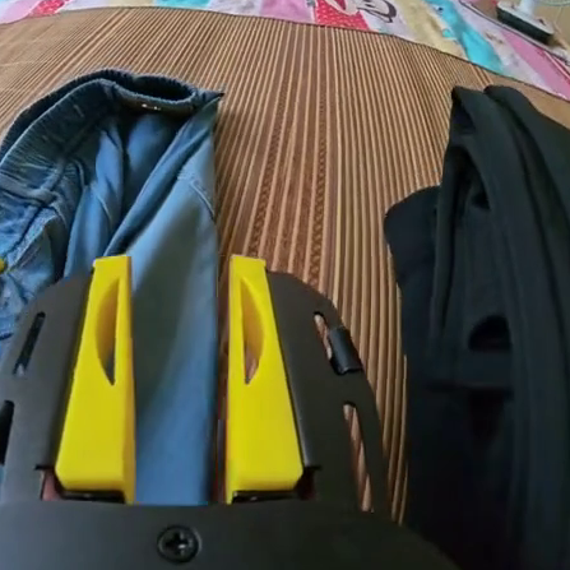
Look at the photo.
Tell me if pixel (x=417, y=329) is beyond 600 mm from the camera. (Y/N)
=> N
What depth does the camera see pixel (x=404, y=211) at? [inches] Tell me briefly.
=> The depth of pixel (x=404, y=211) is 11.1 in.
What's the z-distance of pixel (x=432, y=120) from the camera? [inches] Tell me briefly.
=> The camera sees pixel (x=432, y=120) at a depth of 16.4 in.
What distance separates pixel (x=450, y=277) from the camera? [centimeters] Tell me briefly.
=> The camera sees pixel (x=450, y=277) at a depth of 19.1 cm.
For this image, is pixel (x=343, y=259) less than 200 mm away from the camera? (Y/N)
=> N
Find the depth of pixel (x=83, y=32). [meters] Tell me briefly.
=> From the lens, pixel (x=83, y=32) is about 0.444 m away.
